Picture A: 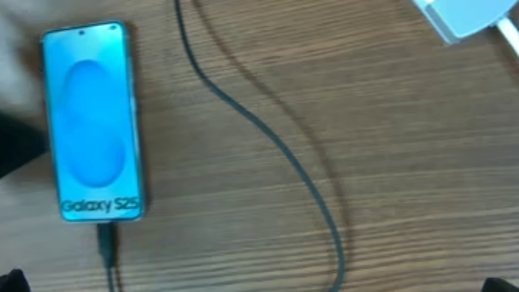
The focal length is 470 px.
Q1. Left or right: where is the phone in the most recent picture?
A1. left

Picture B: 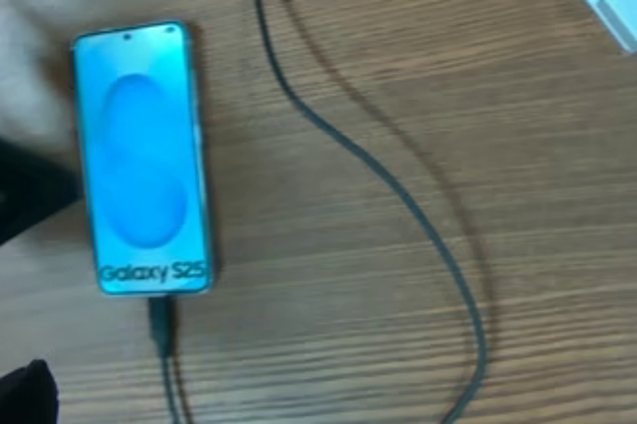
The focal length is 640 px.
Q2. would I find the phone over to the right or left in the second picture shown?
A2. left

